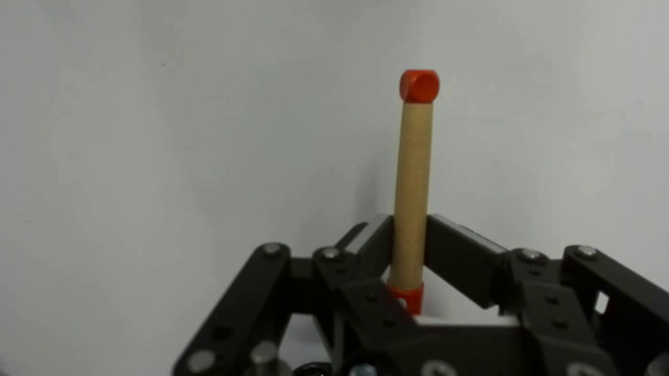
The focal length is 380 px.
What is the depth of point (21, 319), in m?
0.330
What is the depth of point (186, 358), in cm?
8.2
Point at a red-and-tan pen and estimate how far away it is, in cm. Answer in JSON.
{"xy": [412, 190], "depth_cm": 14.8}
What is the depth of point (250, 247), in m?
0.247
